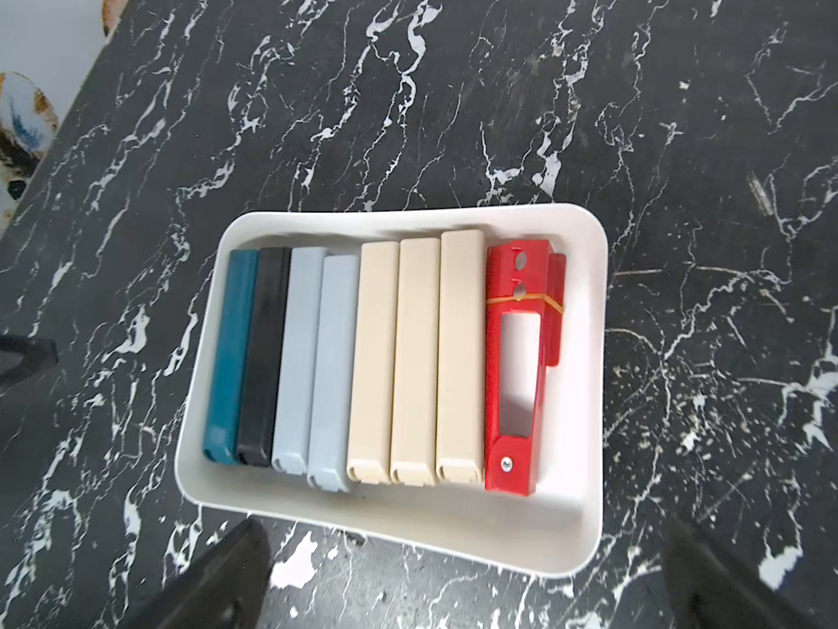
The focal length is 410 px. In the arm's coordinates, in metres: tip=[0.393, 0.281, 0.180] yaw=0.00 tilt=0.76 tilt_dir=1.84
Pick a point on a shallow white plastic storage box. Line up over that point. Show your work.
Shallow white plastic storage box: at (406, 523)
Where the gripper would land: (534, 470)
Error right in the picture ≈ -0.078 m
Error up in the picture ≈ -0.031 m
Picture right, in the arm's axes = (cos(yaw), sin(yaw)) = (cos(0.00), sin(0.00)) = (1.000, 0.000)
Picture up, in the arm's axes = (-sin(yaw), cos(yaw)) = (0.000, 1.000)
Move = error right × picture right + error up × picture up = -0.078 × (1.000, 0.000) + (-0.031) × (0.000, 1.000) = (-0.078, -0.031) m
New position = tip + move = (0.393, 0.281) + (-0.078, -0.031) = (0.315, 0.250) m
Distance to move = √((-0.078)² + (-0.031)²) = 0.084 m
Lined up to begin with (within 0.02 m)? 0.084 ≥ 0.02, so no
